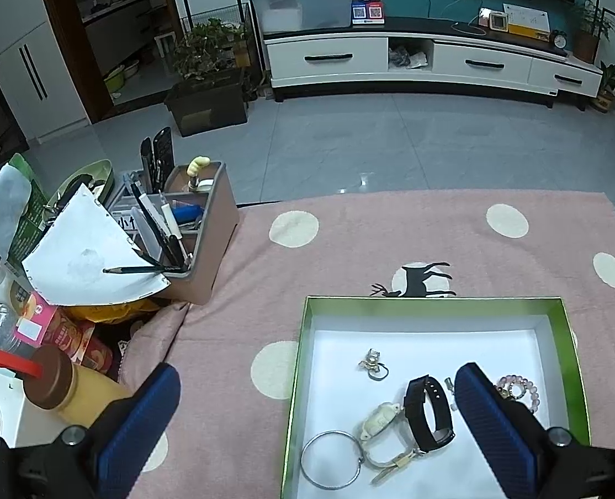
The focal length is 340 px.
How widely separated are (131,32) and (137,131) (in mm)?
1691

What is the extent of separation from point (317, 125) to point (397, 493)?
1491 millimetres

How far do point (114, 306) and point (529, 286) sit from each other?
0.518 metres

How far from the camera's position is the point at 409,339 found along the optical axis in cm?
35.2

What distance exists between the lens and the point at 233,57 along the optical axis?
160.5 cm

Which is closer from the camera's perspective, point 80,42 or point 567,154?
point 567,154

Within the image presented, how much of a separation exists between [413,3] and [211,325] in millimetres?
1963

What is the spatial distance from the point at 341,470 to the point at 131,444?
0.265m

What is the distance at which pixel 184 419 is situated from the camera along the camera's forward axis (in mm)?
320

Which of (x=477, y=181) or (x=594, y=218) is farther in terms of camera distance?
(x=477, y=181)

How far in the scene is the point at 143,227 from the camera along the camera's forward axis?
1.234 feet

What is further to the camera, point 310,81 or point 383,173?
point 310,81

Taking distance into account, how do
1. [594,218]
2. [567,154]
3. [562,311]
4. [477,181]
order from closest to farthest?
[562,311], [594,218], [477,181], [567,154]

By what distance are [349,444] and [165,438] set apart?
19.9 cm

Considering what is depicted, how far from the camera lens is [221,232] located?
1.468 ft

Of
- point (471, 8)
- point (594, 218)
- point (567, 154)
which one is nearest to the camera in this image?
point (594, 218)

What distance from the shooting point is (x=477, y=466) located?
0.251m

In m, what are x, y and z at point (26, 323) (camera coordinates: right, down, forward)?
(-0.308, 0.075, 0.269)

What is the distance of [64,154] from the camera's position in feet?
5.987

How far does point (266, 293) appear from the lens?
41.6 cm

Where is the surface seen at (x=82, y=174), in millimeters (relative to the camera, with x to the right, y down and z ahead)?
(-359, -125, 447)

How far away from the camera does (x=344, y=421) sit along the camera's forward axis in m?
0.304

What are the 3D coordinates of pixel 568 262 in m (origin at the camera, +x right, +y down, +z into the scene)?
(0.382, 0.013, 0.389)
